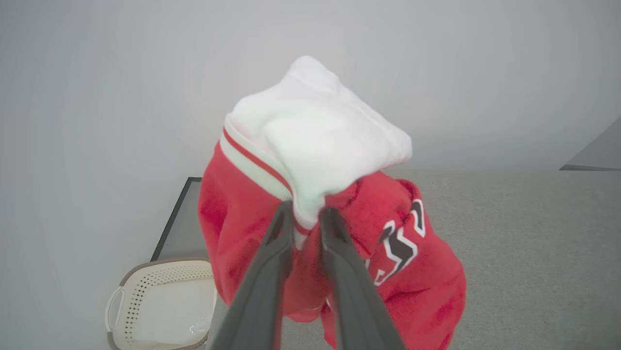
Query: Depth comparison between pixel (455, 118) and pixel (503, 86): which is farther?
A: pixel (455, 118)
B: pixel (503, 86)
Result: A: pixel (455, 118)
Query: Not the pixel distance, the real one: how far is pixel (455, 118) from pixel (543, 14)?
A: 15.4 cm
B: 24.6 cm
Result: B: 24.6 cm
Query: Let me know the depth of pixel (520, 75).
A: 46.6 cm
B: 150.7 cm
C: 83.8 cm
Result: A: 46.6 cm
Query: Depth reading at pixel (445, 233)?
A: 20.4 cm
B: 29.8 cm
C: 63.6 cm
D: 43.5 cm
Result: D: 43.5 cm
